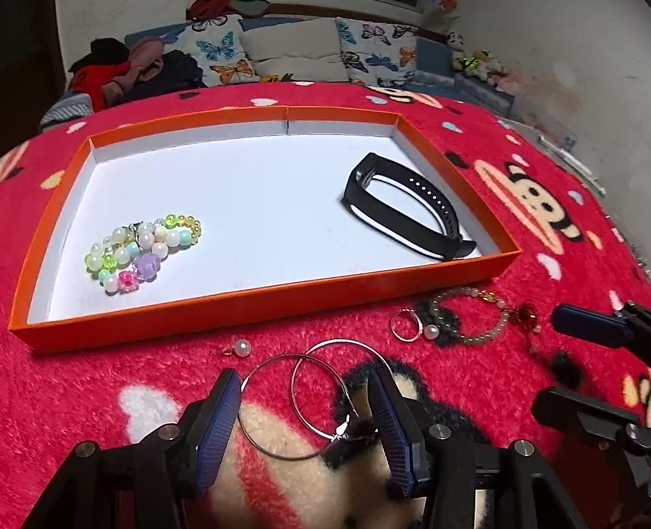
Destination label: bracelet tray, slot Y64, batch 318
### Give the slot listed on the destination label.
The slot listed is Y64.

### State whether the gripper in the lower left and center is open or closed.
It is open.

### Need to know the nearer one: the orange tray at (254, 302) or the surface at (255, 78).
The nearer one is the orange tray at (254, 302).

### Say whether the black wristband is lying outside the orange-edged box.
No, the black wristband is inside the box.

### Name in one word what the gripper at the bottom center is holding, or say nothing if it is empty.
Nothing

